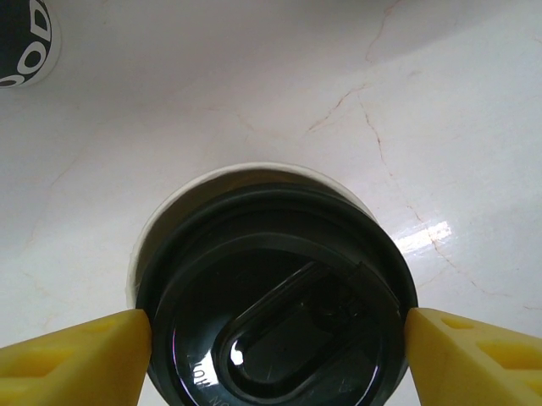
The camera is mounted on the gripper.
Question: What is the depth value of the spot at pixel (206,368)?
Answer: 9.1 centimeters

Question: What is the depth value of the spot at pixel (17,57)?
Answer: 16.6 centimeters

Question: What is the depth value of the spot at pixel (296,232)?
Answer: 8.4 centimeters

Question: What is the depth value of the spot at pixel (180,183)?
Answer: 21.3 centimeters

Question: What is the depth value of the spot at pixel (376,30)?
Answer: 19.8 centimeters

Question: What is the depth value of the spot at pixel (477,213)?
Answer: 21.7 centimeters

